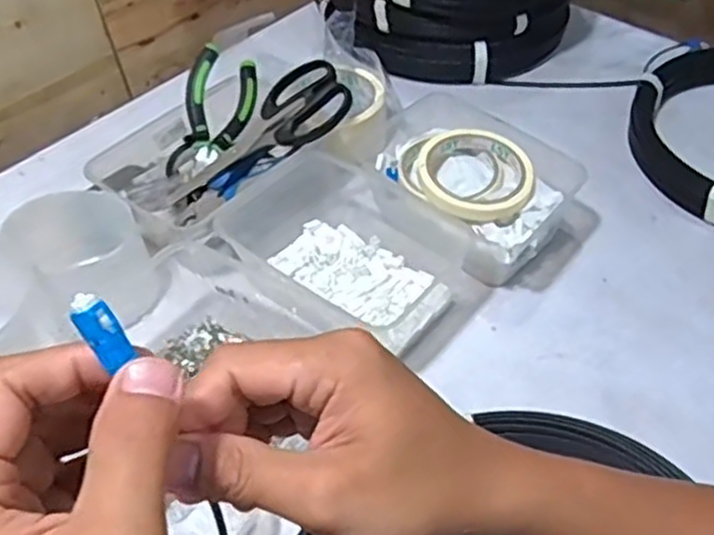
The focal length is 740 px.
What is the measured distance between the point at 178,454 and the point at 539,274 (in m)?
0.410

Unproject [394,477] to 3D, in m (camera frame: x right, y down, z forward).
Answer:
(0.014, 0.076, 0.266)

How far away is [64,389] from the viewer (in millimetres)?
260

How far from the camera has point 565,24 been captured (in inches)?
33.66

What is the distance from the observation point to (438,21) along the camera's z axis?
76.3 cm

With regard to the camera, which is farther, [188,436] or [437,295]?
[437,295]

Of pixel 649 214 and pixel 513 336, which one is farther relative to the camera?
pixel 649 214

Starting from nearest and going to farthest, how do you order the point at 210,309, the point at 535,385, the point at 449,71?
the point at 535,385 → the point at 210,309 → the point at 449,71

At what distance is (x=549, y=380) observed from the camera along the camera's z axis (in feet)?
1.758

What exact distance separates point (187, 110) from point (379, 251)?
0.655ft

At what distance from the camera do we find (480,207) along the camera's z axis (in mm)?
587

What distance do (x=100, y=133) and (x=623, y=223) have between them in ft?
1.622

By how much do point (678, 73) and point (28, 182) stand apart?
632 millimetres

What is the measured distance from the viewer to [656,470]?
43.4 centimetres

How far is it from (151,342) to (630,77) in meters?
0.533

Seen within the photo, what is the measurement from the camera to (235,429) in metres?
0.290

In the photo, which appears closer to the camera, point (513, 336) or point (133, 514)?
point (133, 514)

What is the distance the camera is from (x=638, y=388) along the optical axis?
0.524 m

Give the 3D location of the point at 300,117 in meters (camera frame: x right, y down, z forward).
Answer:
(-0.041, -0.121, 0.640)

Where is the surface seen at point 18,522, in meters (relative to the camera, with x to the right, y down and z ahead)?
(-0.092, 0.072, 0.229)

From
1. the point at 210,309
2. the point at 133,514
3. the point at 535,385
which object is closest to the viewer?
the point at 133,514

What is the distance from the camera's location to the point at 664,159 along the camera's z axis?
656mm

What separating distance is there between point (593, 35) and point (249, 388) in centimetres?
73.7
